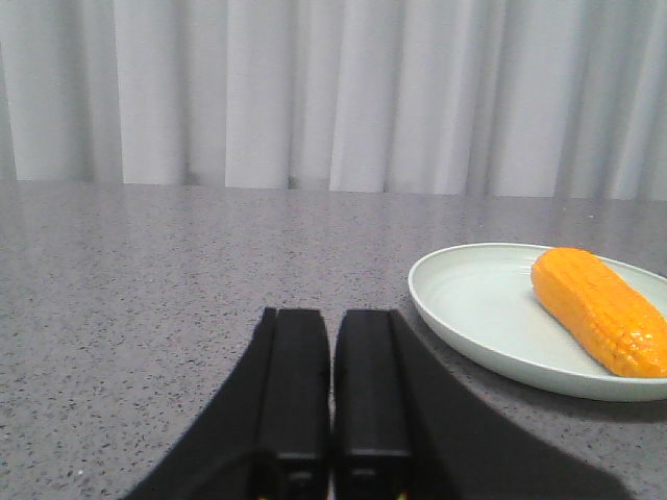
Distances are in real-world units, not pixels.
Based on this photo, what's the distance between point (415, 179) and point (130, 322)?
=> 47.5 cm.
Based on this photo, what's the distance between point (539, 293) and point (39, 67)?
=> 64.4 cm.
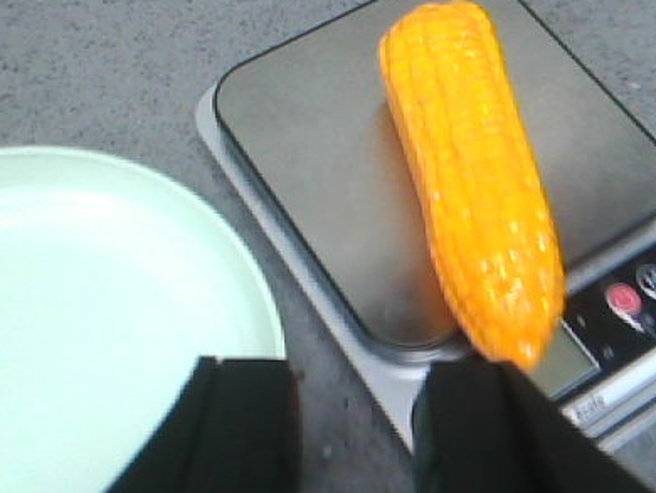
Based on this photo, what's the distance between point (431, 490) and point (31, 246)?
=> 26.3 cm.
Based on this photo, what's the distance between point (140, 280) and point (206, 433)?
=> 22.9 cm.
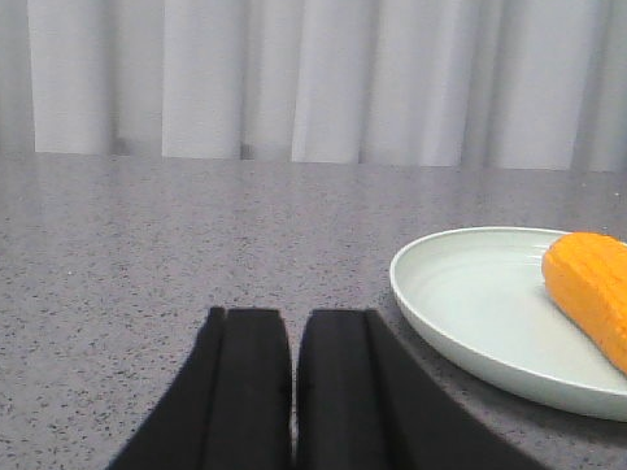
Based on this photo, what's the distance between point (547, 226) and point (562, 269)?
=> 18.6 cm.
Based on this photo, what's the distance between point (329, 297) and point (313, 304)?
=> 1.3 cm.
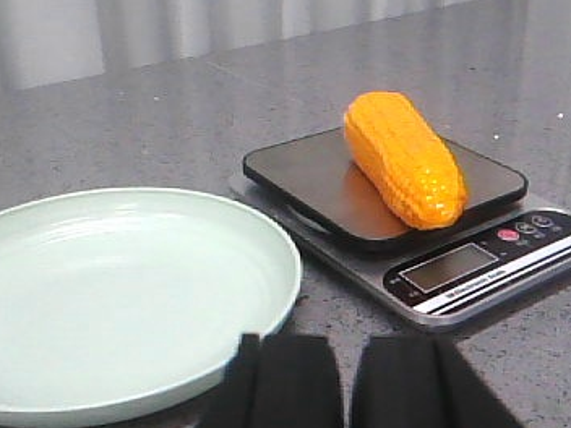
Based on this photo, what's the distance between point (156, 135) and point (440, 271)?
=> 31.7 cm.
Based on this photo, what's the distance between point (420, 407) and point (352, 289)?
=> 33.8 cm.
